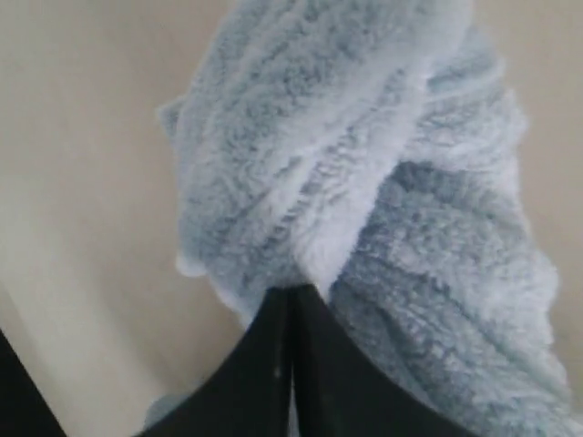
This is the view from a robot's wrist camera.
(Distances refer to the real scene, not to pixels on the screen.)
distance between the spot at 542,243 and the spot at 339,228: 93 millimetres.
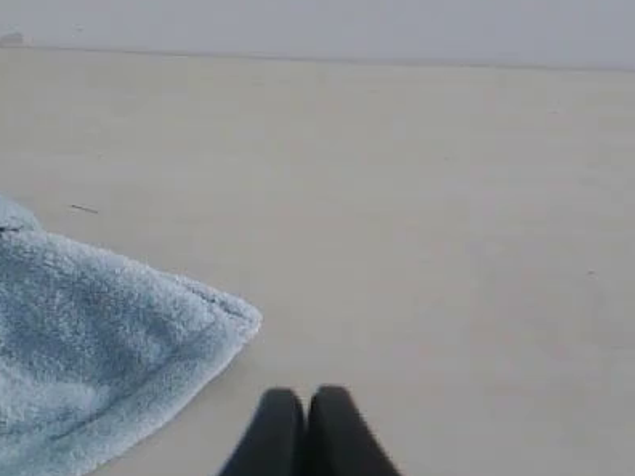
distance between the spot at 427,435 and the towel @ 12,346: 175 millimetres.
